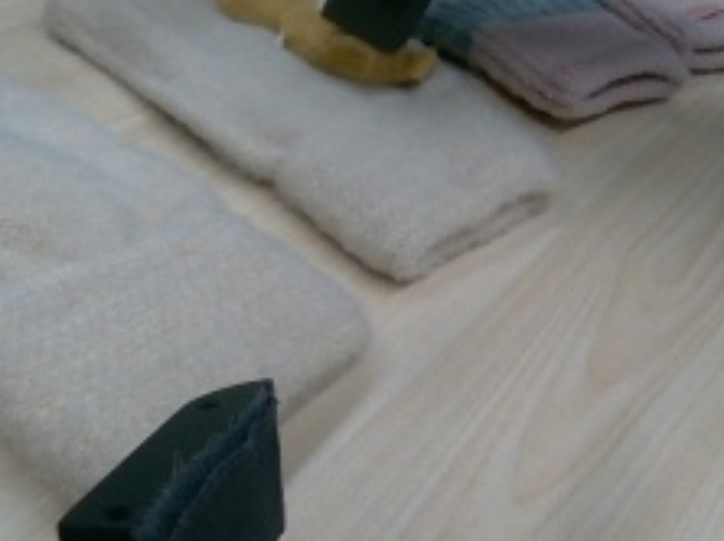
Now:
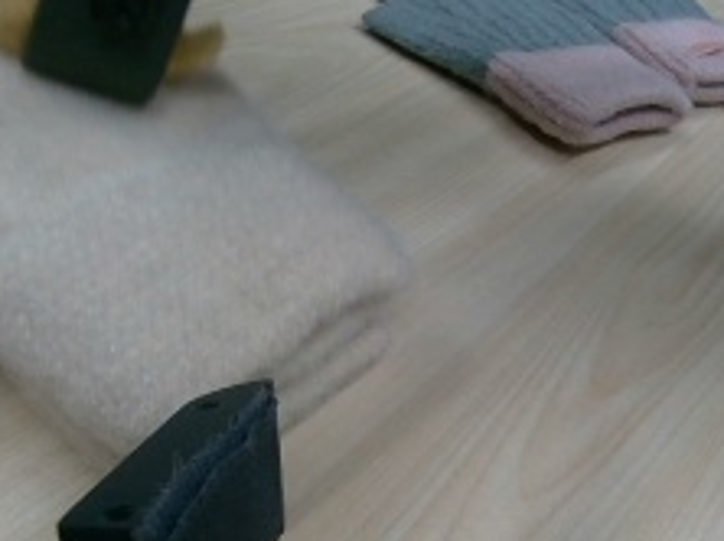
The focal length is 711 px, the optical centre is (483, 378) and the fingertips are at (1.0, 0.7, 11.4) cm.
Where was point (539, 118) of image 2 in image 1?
[528, 92]
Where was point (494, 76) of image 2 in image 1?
[478, 49]
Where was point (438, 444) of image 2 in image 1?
[426, 447]
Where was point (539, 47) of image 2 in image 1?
[527, 16]
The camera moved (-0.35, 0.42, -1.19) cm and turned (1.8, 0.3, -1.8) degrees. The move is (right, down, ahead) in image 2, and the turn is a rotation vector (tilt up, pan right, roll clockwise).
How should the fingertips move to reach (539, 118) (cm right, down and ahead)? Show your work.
Same point in image 1: (528, 92)
Lens distortion: small
Corrected for the turn = (528, 92) rotated by (-1.8, -0.3, 1.8) degrees = (532, 119)
Parallax in x = 532 - 539 = -7 px, too small to triangulate
Depth by eye ≈ 26.7 cm
Right of the camera = (x - centre x) · depth / focal length = (539 - 483) · 26.7 / 711 = 2.1 cm
Down from the camera = (y - centre y) · depth / focal length = (118 - 378) · 26.7 / 711 = -9.8 cm
Offset = (right, down, depth) - fingertips = (2.1, -9.8, 26.7) - (1.0, 0.7, 11.4) = (1.1, -10.5, 15.3) cm
Would closing now pinch that exact spot? no
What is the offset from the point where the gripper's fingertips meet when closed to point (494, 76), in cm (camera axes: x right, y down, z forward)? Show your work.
Same point in image 1: (478, 49)
Lens distortion: small, but the shift is too small to rely on once the turn is undone
Depth by eye ≈ 27.4 cm
Right of the camera = (x - centre x) · depth / focal length = (494 - 483) · 27.4 / 711 = 0.4 cm
Down from the camera = (y - centre y) · depth / focal length = (76 - 378) · 27.4 / 711 = -11.6 cm
Offset = (right, down, depth) - fingertips = (0.4, -11.6, 27.4) - (1.0, 0.7, 11.4) = (-0.6, -12.3, 16.0) cm
Would closing now pinch that exact spot? no
